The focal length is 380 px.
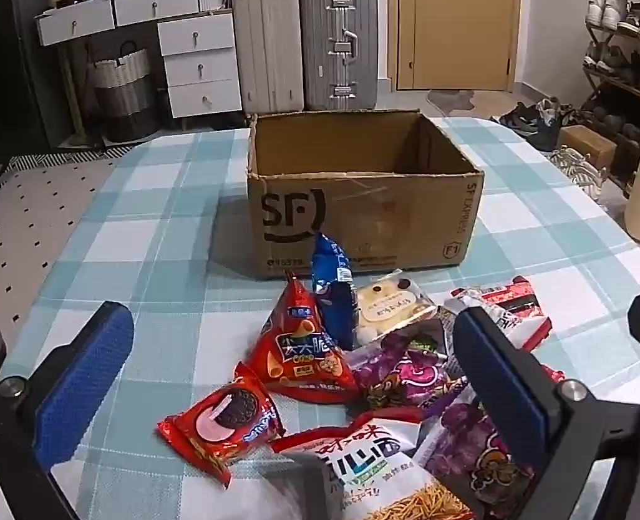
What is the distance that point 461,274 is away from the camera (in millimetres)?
356

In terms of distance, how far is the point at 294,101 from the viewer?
1.681m

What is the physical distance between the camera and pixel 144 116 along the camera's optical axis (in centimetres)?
166.3

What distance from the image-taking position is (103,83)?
146.1 cm

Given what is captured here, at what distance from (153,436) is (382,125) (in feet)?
1.256

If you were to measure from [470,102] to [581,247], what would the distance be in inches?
79.30

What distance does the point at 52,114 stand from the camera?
60.73 inches

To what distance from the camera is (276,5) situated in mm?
1371

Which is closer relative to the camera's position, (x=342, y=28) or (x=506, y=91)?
(x=342, y=28)

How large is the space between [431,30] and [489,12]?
0.461 meters

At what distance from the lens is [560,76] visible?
1828mm

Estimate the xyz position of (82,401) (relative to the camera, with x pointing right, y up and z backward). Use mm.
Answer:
(-53, -35, -72)

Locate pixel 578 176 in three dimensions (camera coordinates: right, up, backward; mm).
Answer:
(993, 271, -1201)

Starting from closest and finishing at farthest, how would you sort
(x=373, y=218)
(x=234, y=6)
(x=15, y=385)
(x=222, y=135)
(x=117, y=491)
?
(x=15, y=385) → (x=117, y=491) → (x=373, y=218) → (x=222, y=135) → (x=234, y=6)

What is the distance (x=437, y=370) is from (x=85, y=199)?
147.4cm

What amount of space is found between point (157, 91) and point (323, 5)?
0.929 m

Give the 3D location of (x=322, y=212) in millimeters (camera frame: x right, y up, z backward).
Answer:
(2, 38, -307)

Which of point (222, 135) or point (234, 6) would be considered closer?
point (222, 135)

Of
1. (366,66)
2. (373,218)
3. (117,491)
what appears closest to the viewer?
(117,491)

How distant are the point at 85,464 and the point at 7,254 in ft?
4.091

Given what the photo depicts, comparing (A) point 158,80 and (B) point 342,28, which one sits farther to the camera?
(A) point 158,80

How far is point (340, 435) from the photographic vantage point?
0.195 m

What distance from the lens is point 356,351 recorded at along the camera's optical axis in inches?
10.72
